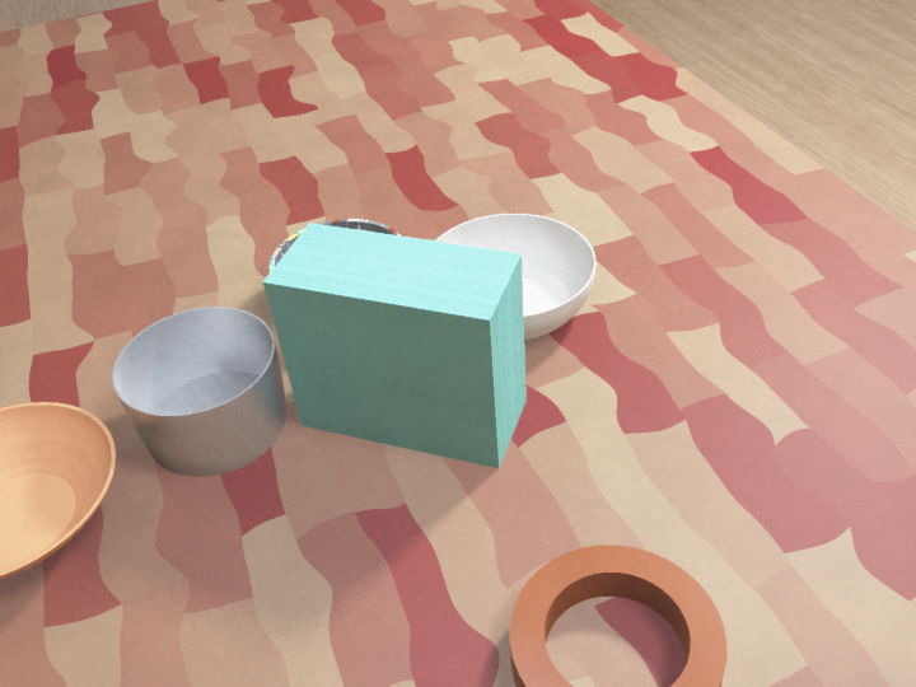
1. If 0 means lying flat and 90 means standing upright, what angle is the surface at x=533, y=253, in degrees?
51
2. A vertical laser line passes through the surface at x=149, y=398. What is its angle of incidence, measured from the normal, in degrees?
84
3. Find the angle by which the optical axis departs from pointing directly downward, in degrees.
48
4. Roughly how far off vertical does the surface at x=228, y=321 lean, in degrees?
2
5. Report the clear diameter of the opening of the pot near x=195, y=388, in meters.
0.105
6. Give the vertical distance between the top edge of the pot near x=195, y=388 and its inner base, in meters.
0.059
